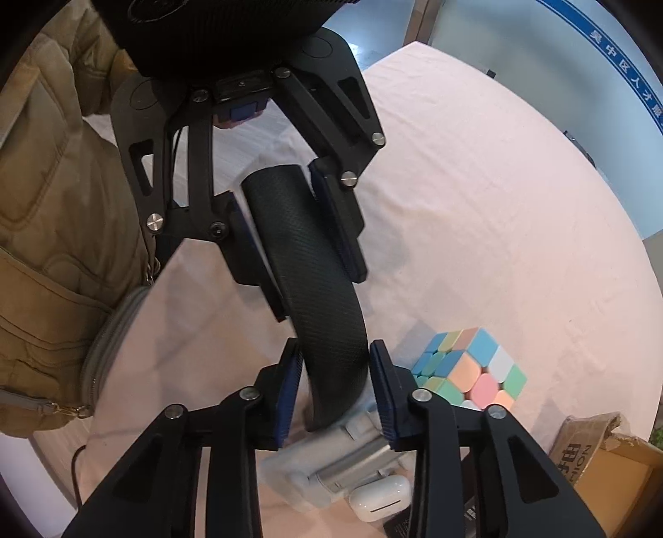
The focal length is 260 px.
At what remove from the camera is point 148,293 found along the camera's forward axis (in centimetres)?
17.3

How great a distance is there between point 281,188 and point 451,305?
0.153 meters

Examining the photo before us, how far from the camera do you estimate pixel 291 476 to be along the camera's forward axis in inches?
5.49

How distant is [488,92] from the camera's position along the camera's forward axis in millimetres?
295

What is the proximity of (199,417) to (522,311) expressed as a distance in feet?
0.823

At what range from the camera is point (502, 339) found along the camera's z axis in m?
0.182

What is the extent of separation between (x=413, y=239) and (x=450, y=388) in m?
0.125

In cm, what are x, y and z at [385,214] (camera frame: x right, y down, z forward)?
(4.3, -5.6, 20.3)

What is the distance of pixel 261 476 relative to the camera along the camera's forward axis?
0.142 metres

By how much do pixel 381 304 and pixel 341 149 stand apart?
11.5 cm

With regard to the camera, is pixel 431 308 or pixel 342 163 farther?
pixel 431 308

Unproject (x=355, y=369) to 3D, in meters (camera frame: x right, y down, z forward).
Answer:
(0.010, 0.039, 0.110)

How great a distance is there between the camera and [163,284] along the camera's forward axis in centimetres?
17.4

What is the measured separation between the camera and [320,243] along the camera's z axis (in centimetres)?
10.5

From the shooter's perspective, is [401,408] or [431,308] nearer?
[401,408]

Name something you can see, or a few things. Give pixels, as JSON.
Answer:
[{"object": "grey folded stand", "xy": [332, 468]}, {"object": "white earbud case", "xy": [379, 503]}]

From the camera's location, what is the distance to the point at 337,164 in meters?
0.101

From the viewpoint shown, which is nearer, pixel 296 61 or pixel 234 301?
pixel 296 61
